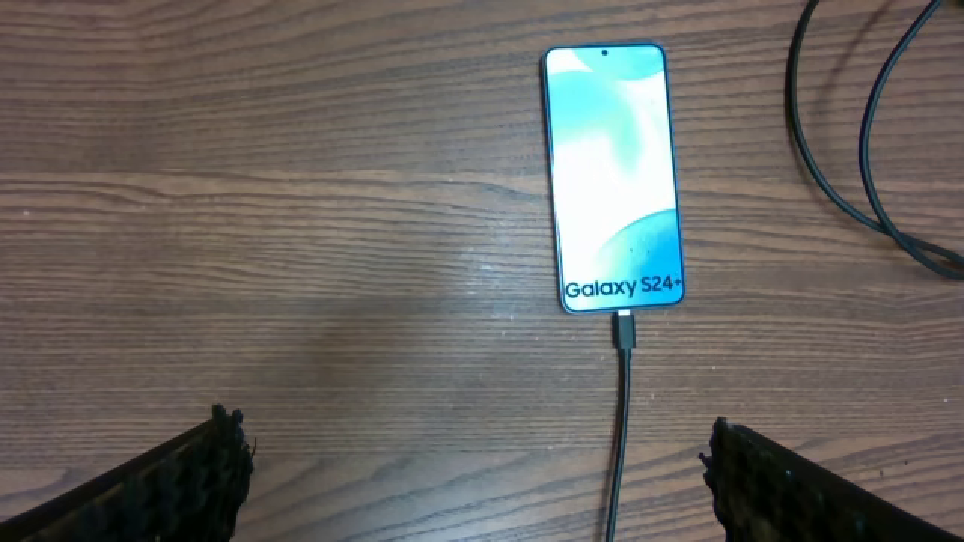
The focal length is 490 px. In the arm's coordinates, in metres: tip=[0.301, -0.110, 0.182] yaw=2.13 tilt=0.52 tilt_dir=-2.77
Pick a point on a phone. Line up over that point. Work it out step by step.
Phone: pixel (604, 80)
Where the gripper would land: (445, 347)
Error right in the picture: about 0.092 m
Error up in the picture: about 0.158 m
Picture right, in the arm's axes = (cos(yaw), sin(yaw)) = (cos(2.13), sin(2.13)) = (-0.531, 0.848)
Picture up, in the arm's axes = (-sin(yaw), cos(yaw)) = (-0.848, -0.531)
Move = error right * picture right + error up * picture up = 0.092 * (-0.531, 0.848) + 0.158 * (-0.848, -0.531) = (-0.183, -0.006) m
Target = tip + move = (0.301, -0.110) + (-0.183, -0.006) = (0.118, -0.116) m
Length of the move = sqrt((-0.183)^2 + (-0.006)^2) = 0.183 m
Lined up before the move (within 0.02 m)? 0.183 >= 0.02, so no
